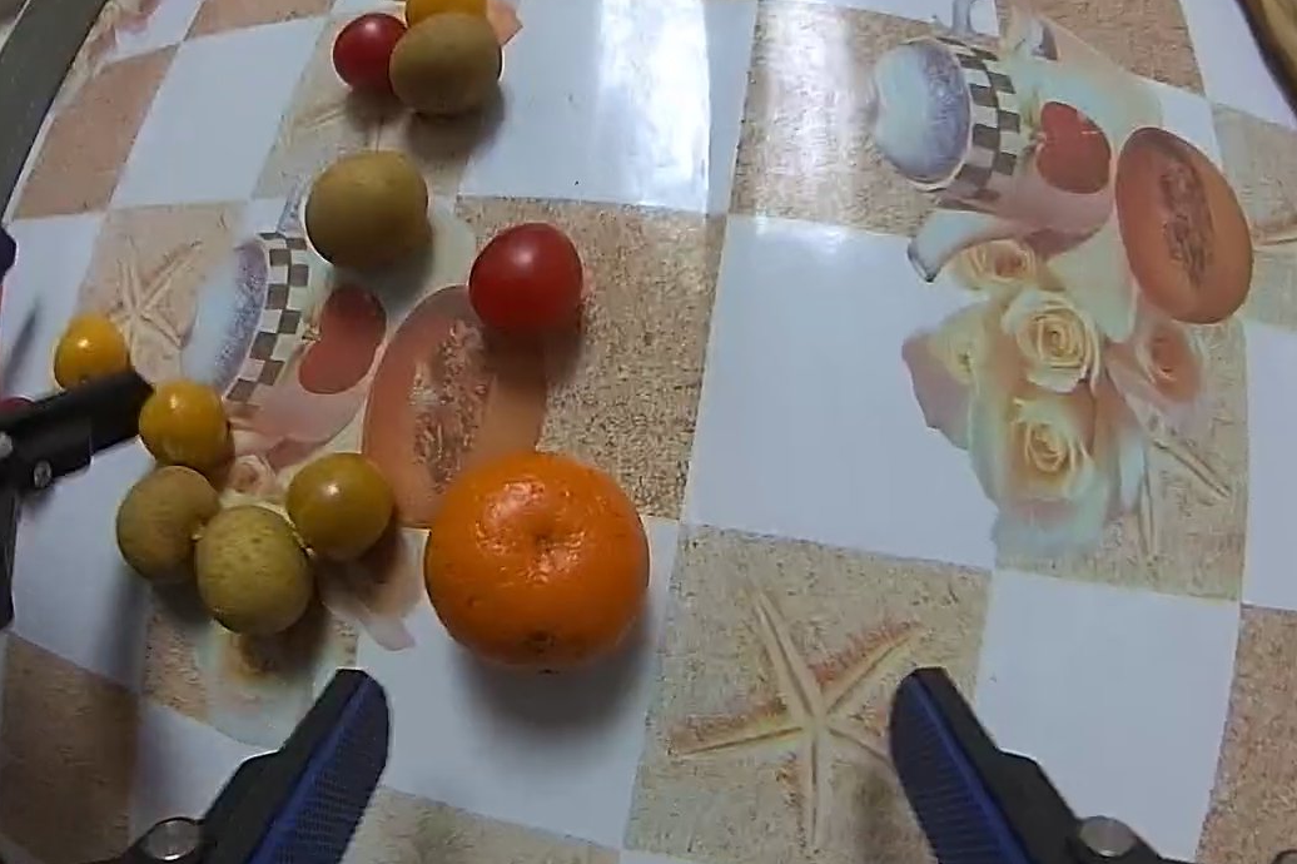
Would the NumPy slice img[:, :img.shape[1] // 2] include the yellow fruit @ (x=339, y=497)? yes
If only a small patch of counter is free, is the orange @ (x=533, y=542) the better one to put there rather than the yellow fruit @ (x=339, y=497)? no
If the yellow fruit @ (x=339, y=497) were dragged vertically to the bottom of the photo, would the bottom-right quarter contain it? no
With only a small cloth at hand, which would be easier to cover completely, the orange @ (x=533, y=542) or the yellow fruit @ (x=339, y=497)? the yellow fruit
